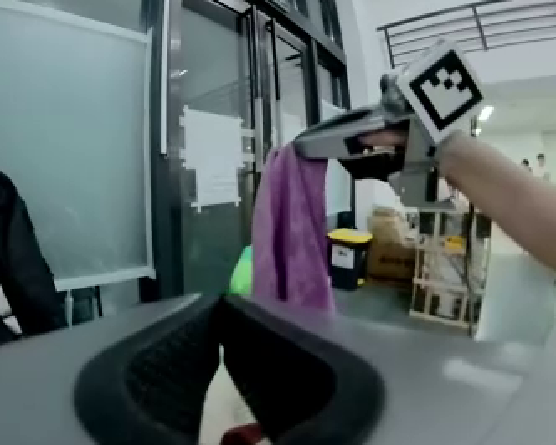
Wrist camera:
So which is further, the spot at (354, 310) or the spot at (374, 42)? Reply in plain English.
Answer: The spot at (374, 42) is farther.
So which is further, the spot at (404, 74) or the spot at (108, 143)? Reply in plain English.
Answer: The spot at (108, 143) is farther.
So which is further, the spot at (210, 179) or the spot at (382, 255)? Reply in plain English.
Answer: The spot at (382, 255) is farther.
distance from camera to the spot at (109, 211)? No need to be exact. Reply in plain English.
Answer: 3 ft, roughly.
